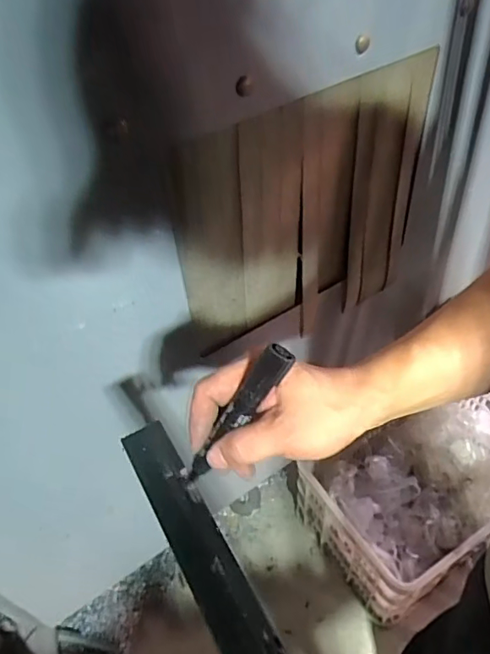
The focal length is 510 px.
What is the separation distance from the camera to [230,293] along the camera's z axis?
28.47 inches

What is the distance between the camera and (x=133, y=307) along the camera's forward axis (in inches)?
24.25

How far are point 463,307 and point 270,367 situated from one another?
155 mm

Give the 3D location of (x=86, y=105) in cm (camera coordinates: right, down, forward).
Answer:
(-13.8, -19.3, 44.2)

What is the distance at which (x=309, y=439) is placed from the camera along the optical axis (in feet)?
1.138

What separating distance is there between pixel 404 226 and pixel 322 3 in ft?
1.410

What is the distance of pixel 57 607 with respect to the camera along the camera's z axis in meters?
0.931

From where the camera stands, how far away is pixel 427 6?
676 millimetres

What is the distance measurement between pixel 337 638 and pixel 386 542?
9.42 inches

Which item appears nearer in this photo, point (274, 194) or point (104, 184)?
point (104, 184)

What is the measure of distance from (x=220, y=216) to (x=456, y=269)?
0.687 meters

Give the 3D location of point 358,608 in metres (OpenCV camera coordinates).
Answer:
(0.266, 0.660, 1.191)

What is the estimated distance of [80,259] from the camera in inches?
21.15

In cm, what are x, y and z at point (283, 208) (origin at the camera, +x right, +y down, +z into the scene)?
(5.2, -16.0, 68.4)

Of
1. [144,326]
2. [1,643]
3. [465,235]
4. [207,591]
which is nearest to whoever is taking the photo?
[207,591]

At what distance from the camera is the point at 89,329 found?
0.596m

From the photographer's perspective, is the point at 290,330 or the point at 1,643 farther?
the point at 1,643

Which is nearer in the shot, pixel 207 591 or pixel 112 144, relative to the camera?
pixel 207 591

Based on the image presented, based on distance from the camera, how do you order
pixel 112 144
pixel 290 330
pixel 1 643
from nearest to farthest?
pixel 112 144 → pixel 290 330 → pixel 1 643

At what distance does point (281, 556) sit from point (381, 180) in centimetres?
99.6

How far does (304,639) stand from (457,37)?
1.200m

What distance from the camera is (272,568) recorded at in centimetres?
129.6

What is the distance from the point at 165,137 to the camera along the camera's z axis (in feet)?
1.673
